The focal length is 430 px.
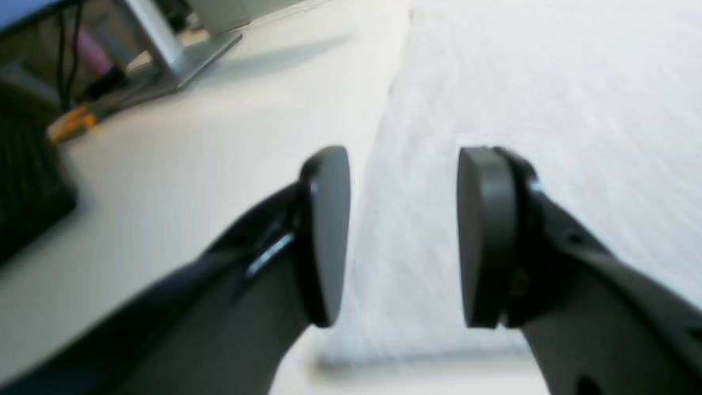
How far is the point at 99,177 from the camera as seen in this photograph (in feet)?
1.98

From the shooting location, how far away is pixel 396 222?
0.27m

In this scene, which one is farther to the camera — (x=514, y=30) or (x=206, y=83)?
(x=206, y=83)

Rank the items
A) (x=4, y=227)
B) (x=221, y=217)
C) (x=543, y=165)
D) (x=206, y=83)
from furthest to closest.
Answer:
(x=206, y=83) → (x=4, y=227) → (x=221, y=217) → (x=543, y=165)

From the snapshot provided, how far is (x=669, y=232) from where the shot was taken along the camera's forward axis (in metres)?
0.17

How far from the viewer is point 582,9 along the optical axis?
0.36 metres

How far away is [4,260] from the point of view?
509mm

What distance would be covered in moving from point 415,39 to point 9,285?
19.31 inches

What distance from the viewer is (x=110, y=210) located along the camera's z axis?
496mm

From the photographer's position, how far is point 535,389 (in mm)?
159

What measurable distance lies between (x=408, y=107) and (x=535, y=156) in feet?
0.48

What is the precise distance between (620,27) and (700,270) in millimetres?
233

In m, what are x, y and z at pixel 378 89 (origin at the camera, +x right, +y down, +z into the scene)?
(0.029, -0.108, 0.429)

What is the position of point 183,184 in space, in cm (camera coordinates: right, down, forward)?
(-16.7, -1.4, 46.3)

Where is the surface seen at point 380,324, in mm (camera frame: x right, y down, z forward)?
(16, 65, 220)

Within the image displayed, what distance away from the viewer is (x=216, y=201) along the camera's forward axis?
1.325 feet

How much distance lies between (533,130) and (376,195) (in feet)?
0.38

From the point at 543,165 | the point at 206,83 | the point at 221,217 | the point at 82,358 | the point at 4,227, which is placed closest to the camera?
the point at 82,358

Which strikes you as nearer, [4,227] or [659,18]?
[659,18]

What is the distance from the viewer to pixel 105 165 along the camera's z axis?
0.63 meters

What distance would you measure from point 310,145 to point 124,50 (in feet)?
2.26

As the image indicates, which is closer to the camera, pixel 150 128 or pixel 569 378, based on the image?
pixel 569 378

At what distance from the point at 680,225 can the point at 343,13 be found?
25.02 inches
